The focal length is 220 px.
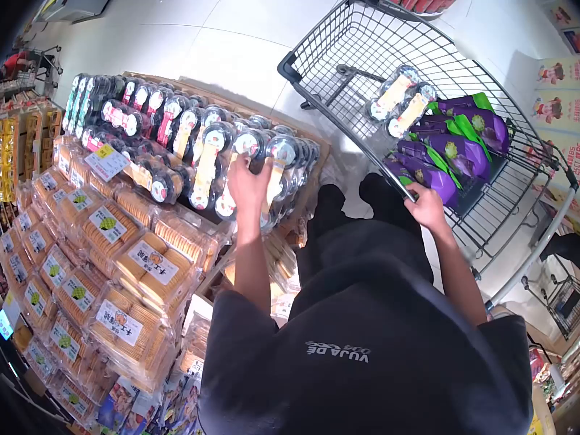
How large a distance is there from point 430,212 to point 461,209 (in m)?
0.25

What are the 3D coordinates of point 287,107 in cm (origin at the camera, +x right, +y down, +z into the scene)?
(-2.0, -63.1, 117.3)

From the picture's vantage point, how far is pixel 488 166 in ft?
1.42

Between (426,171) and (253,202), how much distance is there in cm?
46.1

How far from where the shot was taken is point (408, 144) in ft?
2.13

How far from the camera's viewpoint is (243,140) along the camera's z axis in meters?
0.54

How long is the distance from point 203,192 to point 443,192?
2.218 feet

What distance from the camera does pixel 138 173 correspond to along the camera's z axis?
52.5 cm

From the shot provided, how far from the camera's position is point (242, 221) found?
444 mm

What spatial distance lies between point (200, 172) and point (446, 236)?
640mm

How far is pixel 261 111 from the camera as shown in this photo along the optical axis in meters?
1.17

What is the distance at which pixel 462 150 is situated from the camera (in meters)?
0.42

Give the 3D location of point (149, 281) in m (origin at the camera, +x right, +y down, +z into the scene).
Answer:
(-0.308, 0.137, 0.399)

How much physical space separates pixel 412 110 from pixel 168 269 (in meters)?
0.86

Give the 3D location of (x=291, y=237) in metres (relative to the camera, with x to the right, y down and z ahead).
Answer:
(0.008, 0.082, 0.926)

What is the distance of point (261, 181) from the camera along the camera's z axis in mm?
454

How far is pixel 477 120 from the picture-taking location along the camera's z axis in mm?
418
